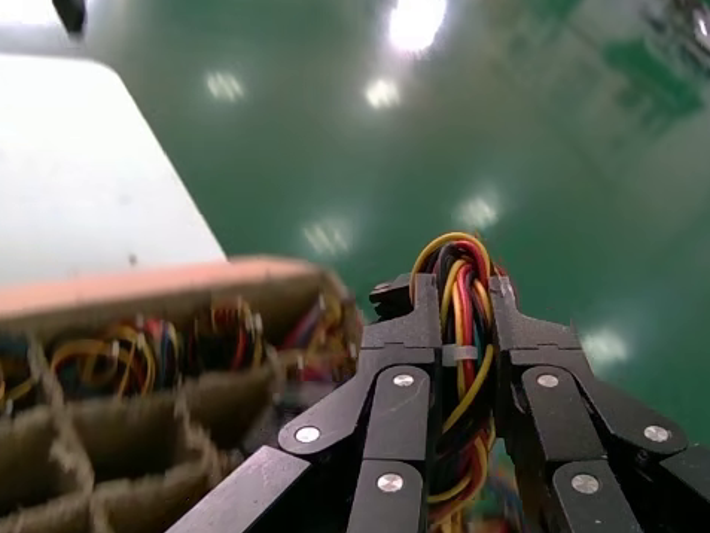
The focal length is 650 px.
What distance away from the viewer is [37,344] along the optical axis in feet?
1.754

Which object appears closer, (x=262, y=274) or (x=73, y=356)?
(x=73, y=356)

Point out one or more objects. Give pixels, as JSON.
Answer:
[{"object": "wires", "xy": [462, 262]}]

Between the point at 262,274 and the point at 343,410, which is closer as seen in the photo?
the point at 343,410

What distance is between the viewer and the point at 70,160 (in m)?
1.074

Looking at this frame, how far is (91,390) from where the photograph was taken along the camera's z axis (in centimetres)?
55.5

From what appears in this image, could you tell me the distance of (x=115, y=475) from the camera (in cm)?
57.6

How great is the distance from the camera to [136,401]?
21.18 inches

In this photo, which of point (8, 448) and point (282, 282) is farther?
point (282, 282)

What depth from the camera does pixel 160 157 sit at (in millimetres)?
1151

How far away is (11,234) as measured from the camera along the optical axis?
0.931 metres

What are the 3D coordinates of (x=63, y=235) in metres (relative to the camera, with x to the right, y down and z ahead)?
(-0.409, -0.042, 0.963)

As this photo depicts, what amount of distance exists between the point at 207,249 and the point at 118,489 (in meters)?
0.596

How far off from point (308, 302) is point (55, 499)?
0.953 ft

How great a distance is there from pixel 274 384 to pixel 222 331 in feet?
0.231

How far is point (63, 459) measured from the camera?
48.1cm

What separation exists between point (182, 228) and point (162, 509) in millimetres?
610

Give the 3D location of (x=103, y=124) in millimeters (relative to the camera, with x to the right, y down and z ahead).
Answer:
(-424, -241, 1161)
